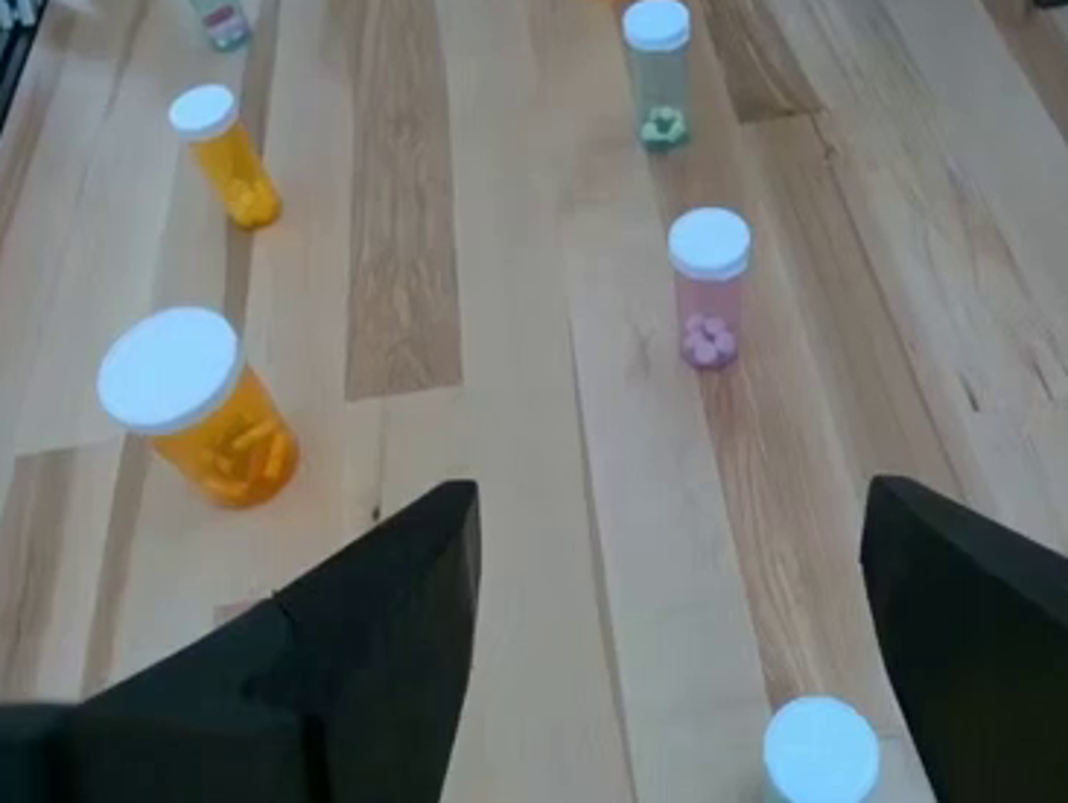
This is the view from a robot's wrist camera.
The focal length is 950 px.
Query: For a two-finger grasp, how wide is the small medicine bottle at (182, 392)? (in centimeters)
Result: roughly 4.1cm
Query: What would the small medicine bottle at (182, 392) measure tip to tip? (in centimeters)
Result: roughly 7.4cm
